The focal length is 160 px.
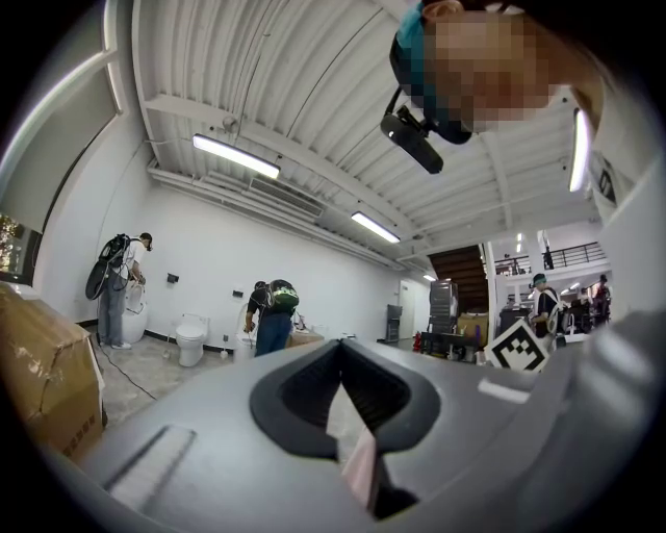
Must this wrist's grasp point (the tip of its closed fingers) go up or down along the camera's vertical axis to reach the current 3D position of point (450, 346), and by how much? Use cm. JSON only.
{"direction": "down", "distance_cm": 138.4}

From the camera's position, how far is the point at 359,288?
3.843 m

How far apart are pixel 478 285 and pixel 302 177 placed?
456.8cm

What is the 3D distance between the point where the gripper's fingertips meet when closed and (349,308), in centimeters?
361.1

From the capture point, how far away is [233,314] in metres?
2.233

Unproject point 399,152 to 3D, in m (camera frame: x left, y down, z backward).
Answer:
(-0.706, -1.290, -1.491)

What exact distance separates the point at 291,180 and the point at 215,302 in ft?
7.474

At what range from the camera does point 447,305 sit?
110.22 inches

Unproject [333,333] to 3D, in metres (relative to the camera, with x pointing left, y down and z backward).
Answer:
(0.086, 1.507, -3.232)

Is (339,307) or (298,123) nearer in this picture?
(298,123)

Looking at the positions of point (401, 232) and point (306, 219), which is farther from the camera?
point (401, 232)

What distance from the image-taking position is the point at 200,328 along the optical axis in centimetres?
161.3

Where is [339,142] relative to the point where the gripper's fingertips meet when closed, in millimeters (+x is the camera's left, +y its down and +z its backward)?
(-18, -1450, -1391)

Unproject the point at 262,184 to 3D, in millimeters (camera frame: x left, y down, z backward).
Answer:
(1103, -1184, -2024)

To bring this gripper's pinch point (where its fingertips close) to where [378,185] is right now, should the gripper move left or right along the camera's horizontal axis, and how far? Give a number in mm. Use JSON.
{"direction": "right", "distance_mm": 581}

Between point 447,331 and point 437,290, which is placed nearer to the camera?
point 447,331

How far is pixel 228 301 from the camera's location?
222.1 centimetres

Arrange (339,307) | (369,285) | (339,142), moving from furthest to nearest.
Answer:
(369,285) > (339,307) > (339,142)

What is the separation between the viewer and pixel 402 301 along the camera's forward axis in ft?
15.497

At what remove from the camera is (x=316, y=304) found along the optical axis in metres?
3.127

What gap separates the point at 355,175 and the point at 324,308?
8.345 ft

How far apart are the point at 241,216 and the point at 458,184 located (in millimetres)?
3528

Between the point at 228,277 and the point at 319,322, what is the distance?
76.15 inches

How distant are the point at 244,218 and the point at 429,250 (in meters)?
3.893

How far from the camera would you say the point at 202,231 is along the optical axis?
210.5 cm

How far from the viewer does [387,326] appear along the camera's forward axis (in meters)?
4.037

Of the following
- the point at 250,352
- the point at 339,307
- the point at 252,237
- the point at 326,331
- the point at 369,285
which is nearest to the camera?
the point at 250,352
